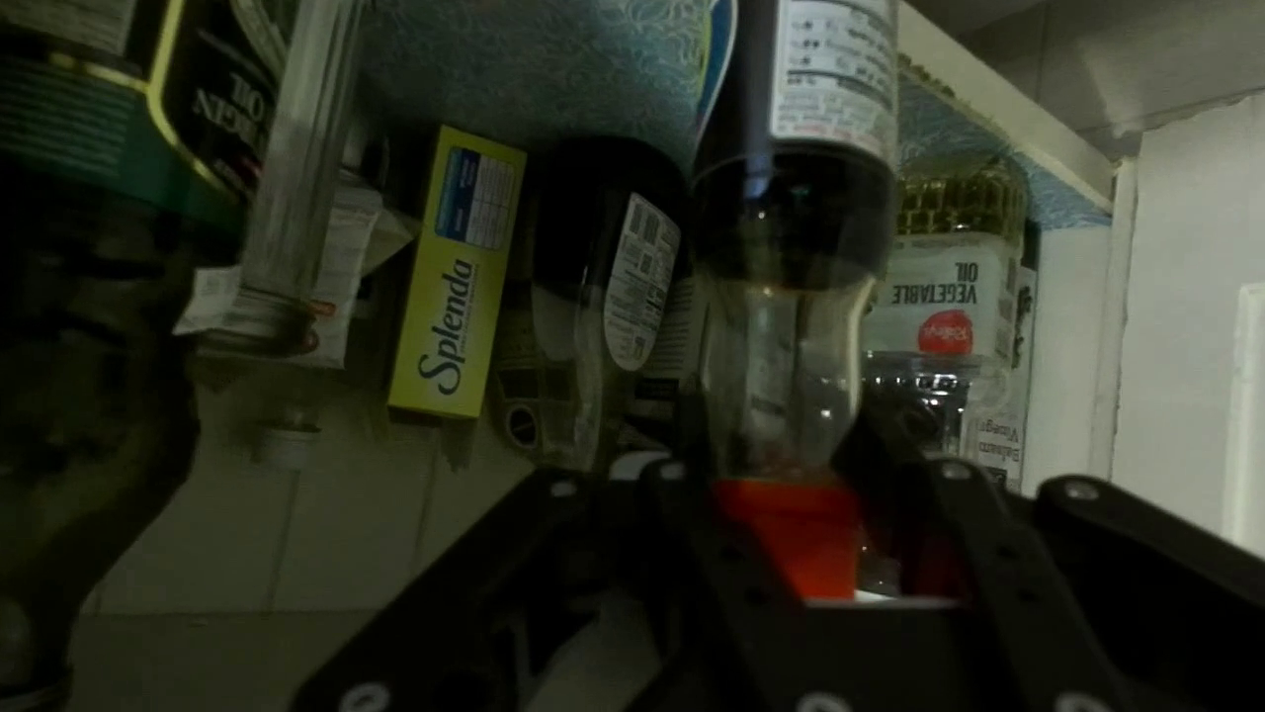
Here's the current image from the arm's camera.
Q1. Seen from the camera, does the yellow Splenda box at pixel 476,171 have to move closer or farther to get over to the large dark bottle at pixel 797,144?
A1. closer

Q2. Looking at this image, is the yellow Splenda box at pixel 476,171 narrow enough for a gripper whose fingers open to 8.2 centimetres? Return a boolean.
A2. true

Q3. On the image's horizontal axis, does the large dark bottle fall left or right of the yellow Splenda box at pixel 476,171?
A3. right

